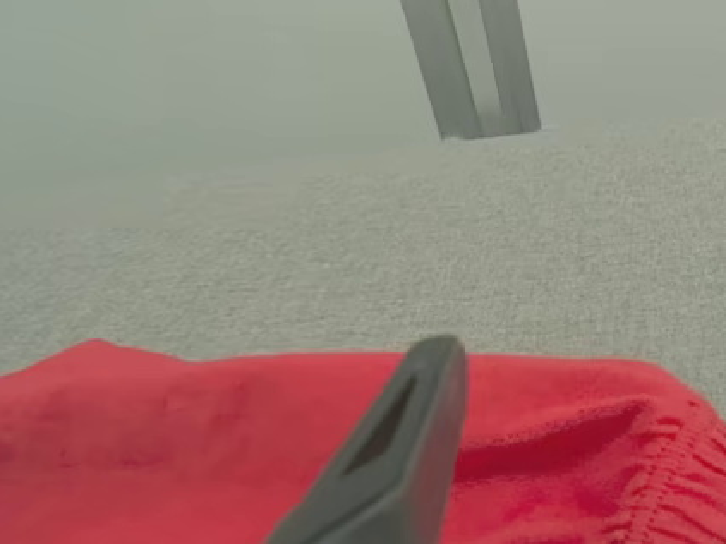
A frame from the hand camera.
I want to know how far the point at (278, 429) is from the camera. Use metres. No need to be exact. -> ~0.19 metres
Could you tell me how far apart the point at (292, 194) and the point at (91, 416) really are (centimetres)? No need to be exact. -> ~25 centimetres
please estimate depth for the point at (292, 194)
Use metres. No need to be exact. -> ~0.45 metres
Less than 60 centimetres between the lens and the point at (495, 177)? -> yes
